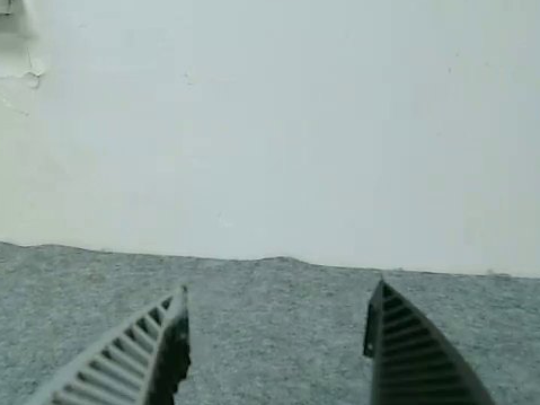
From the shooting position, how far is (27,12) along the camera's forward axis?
1.400 feet

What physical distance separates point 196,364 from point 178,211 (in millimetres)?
174

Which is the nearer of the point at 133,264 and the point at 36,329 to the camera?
the point at 36,329

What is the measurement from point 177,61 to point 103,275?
20.6 cm

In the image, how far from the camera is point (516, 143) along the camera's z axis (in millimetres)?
411

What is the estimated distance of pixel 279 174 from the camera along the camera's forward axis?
0.452 metres

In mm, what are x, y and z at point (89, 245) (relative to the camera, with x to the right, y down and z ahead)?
(-186, 44, 516)

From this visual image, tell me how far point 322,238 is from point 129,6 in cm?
25.9

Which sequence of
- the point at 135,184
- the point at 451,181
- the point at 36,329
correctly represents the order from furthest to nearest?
the point at 135,184 → the point at 451,181 → the point at 36,329

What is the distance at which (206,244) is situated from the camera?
49.3 cm

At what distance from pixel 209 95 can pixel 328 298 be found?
19.9cm

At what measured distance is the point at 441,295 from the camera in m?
0.429

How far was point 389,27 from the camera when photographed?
391 millimetres

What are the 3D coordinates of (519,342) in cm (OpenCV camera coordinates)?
(17.6, 9.9, 36.9)

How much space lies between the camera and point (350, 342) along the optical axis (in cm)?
37.1

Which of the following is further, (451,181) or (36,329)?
(451,181)

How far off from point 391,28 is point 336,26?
0.041 metres

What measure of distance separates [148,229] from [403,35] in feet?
0.943

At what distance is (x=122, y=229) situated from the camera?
0.502 m

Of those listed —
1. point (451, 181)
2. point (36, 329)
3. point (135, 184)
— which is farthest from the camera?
point (135, 184)

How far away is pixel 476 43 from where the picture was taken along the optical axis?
0.386 m

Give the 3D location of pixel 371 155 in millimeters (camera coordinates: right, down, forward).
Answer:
(85, -40, 432)

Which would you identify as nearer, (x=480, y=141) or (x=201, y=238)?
(x=480, y=141)
